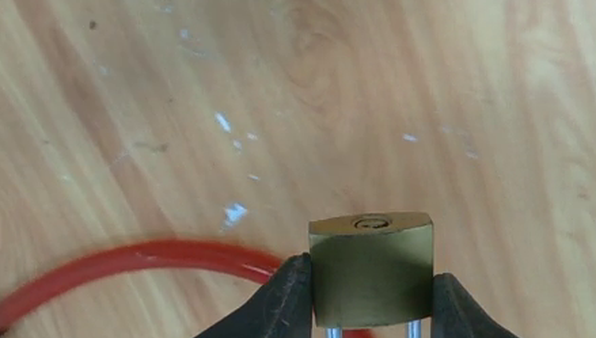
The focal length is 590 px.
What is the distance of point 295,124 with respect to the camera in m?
0.248

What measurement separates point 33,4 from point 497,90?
191 millimetres

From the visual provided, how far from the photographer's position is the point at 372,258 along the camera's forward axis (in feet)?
0.445

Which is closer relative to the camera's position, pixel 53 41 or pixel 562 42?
pixel 562 42

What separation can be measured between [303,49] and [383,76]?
0.033 meters

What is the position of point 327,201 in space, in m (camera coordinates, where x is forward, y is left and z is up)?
(0.256, -0.014, -0.014)

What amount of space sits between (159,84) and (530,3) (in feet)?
0.498

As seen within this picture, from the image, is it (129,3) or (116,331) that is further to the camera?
(116,331)

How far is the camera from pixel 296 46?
0.777 ft

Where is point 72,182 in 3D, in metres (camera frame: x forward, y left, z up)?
(0.284, 0.102, -0.007)

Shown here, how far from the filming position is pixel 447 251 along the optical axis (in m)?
0.250

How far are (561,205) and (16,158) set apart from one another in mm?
243

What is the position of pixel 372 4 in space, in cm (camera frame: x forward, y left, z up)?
(22.4, -2.9, 6.2)

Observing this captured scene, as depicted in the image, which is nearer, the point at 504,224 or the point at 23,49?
the point at 504,224

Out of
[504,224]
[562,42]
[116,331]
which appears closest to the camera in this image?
[562,42]

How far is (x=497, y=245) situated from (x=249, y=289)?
118mm

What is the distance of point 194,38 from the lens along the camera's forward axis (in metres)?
0.246

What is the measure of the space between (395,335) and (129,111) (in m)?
0.156

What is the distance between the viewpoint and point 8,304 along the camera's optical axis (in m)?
0.303

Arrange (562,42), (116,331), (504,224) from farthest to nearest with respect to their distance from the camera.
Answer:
(116,331) → (504,224) → (562,42)

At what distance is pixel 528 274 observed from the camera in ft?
0.801

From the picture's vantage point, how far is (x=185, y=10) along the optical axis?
9.57 inches

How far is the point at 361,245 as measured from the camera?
0.135 meters
